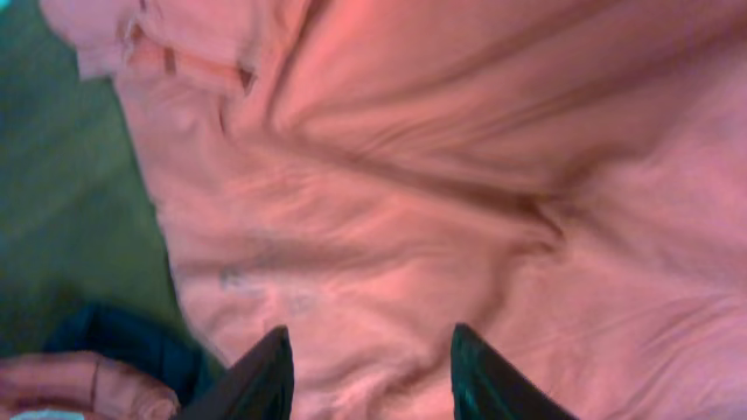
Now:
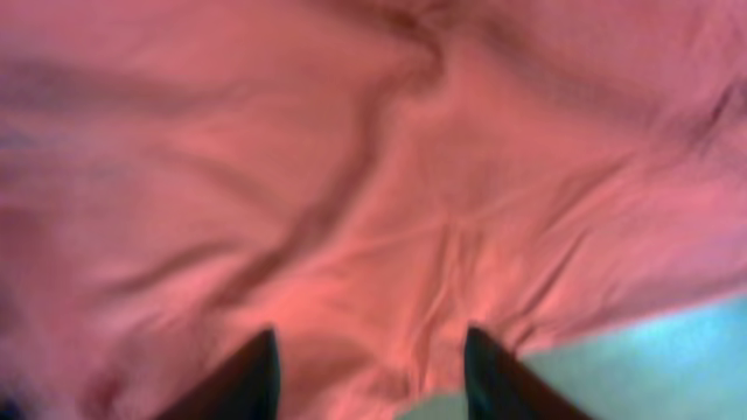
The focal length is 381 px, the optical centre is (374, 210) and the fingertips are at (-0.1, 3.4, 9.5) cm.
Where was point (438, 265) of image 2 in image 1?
[551, 368]
